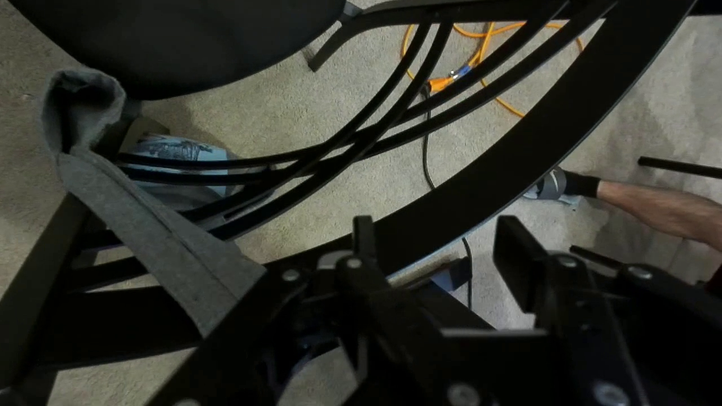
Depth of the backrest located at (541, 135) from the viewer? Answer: About 10.8 inches
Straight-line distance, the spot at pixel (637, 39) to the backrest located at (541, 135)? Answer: About 3.5 inches
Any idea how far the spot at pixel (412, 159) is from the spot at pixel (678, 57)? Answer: About 46.6 inches
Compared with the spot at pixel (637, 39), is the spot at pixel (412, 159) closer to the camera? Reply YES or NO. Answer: NO
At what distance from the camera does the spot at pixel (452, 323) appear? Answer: About 41.6 inches
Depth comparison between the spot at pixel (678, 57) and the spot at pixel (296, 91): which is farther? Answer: The spot at pixel (678, 57)
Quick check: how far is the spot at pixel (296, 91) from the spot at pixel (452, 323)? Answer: About 29.5 inches
